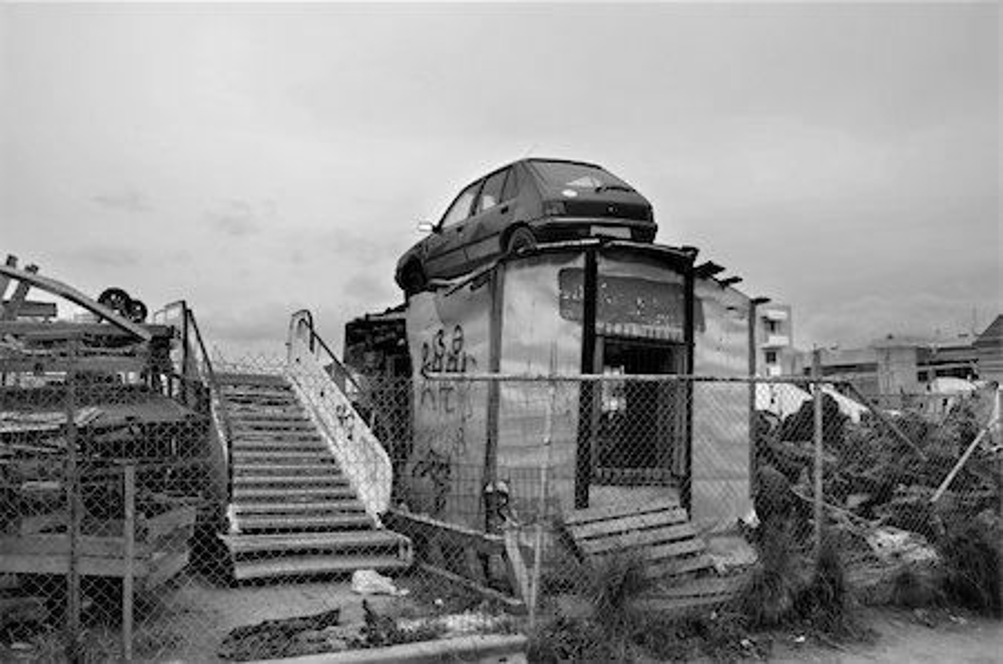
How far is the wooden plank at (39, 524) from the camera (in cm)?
573.4
